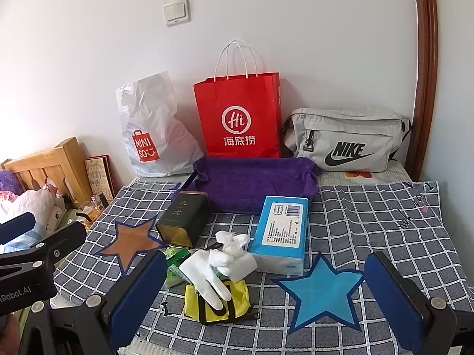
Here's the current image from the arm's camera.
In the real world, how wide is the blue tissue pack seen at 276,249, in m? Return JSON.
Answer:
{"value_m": 0.089}
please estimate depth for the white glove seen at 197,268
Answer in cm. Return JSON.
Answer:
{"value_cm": 35.9}
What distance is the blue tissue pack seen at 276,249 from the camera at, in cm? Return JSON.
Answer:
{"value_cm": 37.8}
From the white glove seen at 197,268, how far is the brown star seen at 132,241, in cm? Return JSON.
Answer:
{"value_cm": 23.4}
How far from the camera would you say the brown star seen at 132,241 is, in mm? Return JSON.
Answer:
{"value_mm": 476}
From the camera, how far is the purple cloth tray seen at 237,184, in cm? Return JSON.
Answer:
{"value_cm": 64.2}
